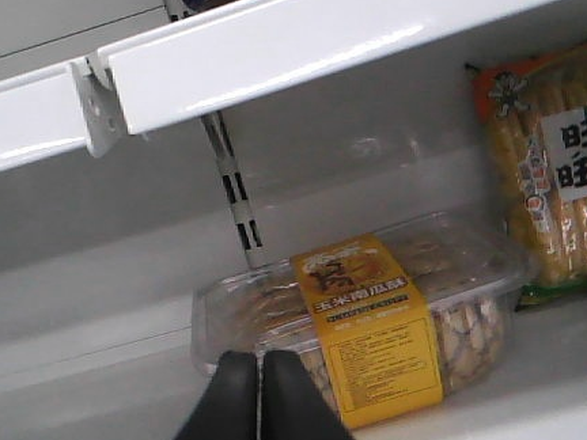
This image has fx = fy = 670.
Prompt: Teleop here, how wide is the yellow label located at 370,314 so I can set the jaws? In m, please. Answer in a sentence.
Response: For the yellow label located at 370,314, the width is 0.072 meters.

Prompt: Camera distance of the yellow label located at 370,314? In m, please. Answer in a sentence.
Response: The yellow label located at 370,314 sits 0.436 meters from the camera.

